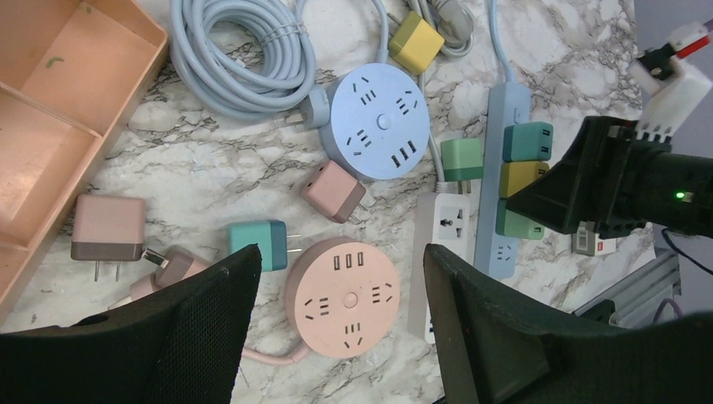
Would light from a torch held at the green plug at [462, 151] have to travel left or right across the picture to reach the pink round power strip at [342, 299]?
left
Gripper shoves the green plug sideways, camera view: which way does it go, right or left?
right
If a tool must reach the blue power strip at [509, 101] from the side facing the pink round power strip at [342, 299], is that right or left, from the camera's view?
left
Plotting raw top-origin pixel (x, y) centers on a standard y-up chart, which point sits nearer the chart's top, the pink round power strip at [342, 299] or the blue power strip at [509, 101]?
the pink round power strip
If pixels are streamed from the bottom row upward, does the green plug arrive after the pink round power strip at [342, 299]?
yes
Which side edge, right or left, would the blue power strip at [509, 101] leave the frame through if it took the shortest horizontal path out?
right
